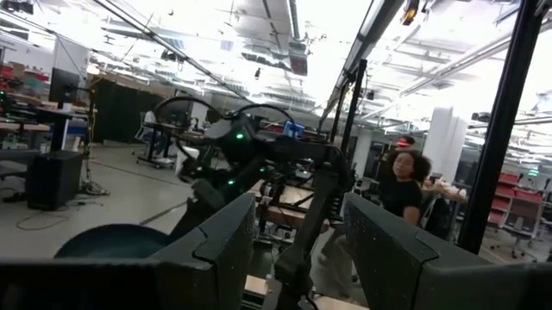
Which sits closer to the camera, the surface at column 396, row 98 or the surface at column 380, row 282, in this frame? -> The surface at column 380, row 282.
Any idea how far the surface at column 396, row 98 is from the surface at column 436, row 19 (centimetres)? A rough figure will do. -> 183 cm.
The surface at column 436, row 19 is how far from the camera (centimetres)? A rough figure will do. -> 331 cm.
Determine the distance from the surface at column 276, row 244 to the surface at column 380, row 282. (Unit: centimetres) A rough figure will do. -> 277 cm.
Judging from the image, how far is the surface at column 398, row 118 from the surface at column 44, row 174 (centimetres)? A rough figure will do. -> 522 cm.
How far away does the surface at column 35, row 114 sit from the point where this was shot (centimetres)? A rough figure will do. -> 331 cm.
distance from camera to the surface at column 276, row 244 (centimetres)? A rough figure will do. -> 273 cm.
